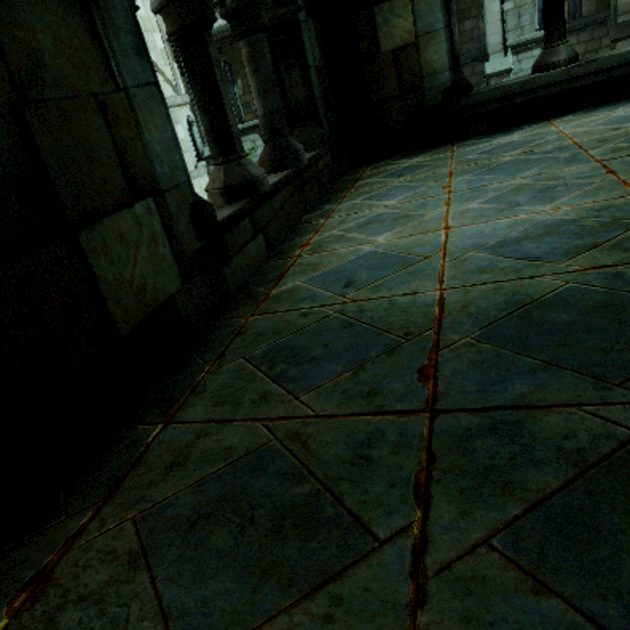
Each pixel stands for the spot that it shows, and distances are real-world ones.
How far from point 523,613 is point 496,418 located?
0.55 m

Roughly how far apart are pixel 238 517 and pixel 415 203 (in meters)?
2.92

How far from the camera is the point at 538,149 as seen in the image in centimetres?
429

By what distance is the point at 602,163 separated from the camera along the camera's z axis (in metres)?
3.39

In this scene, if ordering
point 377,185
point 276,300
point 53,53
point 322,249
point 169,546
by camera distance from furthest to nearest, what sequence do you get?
point 377,185 → point 322,249 → point 276,300 → point 53,53 → point 169,546

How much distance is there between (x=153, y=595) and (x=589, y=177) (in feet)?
10.4

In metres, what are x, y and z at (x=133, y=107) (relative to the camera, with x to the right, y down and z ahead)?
(-0.78, -0.87, 2.15)

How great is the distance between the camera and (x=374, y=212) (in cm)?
374

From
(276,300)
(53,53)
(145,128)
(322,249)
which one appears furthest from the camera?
(322,249)

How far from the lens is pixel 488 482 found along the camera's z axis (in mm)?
1129

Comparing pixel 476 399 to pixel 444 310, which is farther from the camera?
pixel 444 310

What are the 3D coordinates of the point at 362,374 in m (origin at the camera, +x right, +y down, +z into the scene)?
(0.15, 0.20, 1.68)

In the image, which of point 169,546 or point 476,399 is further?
point 476,399

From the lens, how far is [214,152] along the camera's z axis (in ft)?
10.9

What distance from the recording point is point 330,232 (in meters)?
3.55

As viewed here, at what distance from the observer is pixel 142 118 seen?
7.24ft

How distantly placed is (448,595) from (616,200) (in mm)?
2380

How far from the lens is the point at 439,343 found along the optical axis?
69.1 inches

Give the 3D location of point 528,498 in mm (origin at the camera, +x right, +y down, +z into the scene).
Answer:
(428, 377, 1068)

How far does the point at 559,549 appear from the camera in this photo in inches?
37.2

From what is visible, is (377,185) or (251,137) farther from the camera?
(251,137)

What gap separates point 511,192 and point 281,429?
2.46 metres

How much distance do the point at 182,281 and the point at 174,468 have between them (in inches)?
44.3
